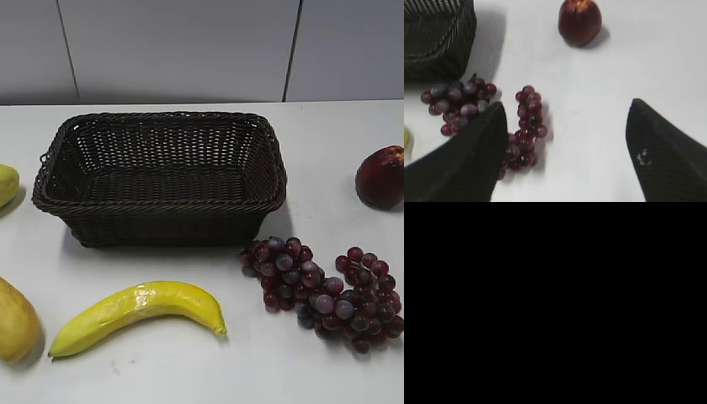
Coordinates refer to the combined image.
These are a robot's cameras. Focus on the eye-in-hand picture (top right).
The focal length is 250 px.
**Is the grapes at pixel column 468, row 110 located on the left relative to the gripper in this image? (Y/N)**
Y

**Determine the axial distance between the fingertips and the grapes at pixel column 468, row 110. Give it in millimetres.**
roughly 166 millimetres

